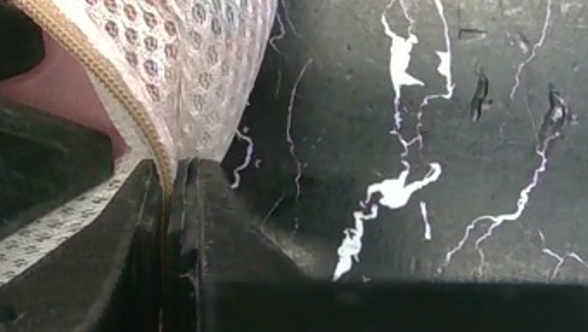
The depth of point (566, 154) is 23 centimeters.
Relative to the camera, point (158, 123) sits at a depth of 14 centimeters.
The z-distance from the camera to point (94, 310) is 7 centimeters.
